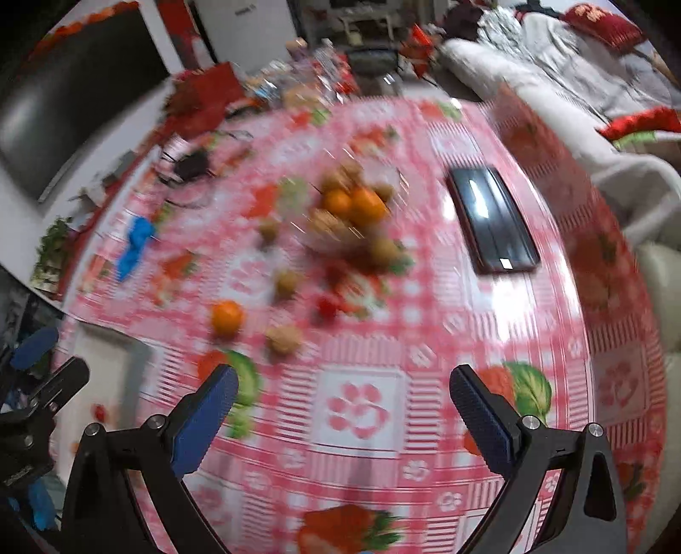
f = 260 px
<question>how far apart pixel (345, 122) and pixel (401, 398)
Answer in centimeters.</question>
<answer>Estimated: 43.8 centimeters.</answer>
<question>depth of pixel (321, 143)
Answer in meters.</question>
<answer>Close to 0.372 meters.</answer>
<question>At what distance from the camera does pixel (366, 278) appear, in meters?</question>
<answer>The depth is 0.243 meters.</answer>
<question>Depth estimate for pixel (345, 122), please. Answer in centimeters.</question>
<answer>Looks like 39.8 centimeters.</answer>
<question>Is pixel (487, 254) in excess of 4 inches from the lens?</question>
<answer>yep</answer>
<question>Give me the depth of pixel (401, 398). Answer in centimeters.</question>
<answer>That's 18.8 centimeters.</answer>
